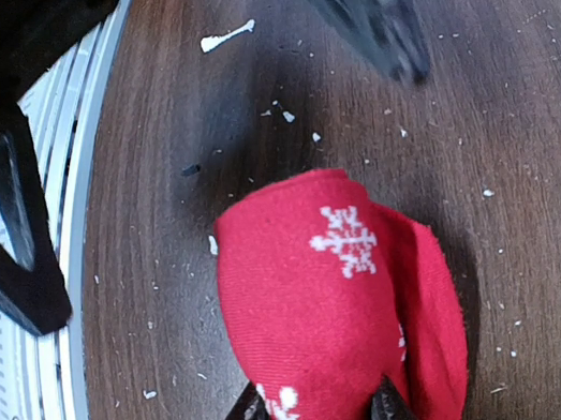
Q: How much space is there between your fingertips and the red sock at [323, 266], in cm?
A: Looks like 4.7 centimeters.
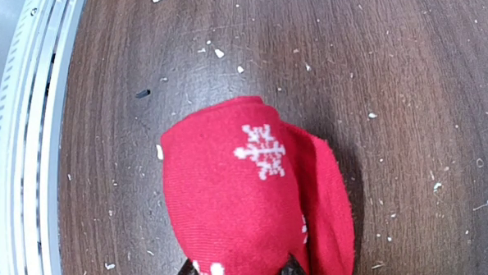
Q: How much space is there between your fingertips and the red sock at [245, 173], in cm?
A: Looks like 4.6 centimeters.
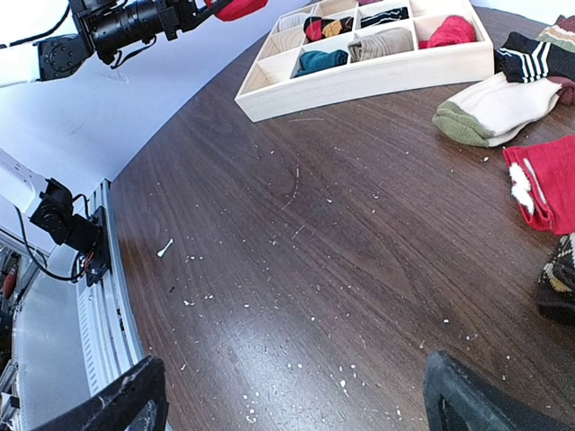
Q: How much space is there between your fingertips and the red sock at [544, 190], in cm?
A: Looks like 23.5 centimeters.
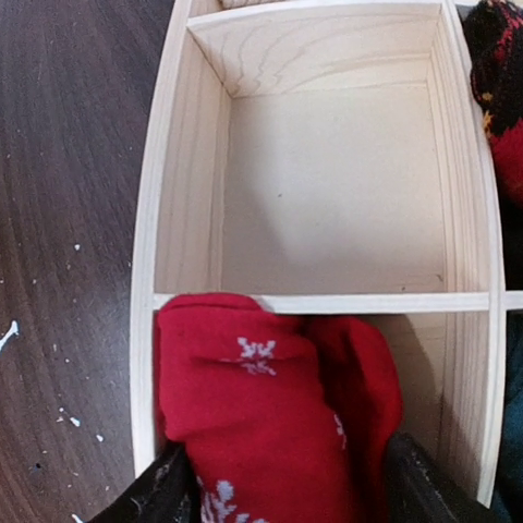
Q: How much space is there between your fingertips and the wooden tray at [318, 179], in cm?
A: Looks like 9.5 centimeters.
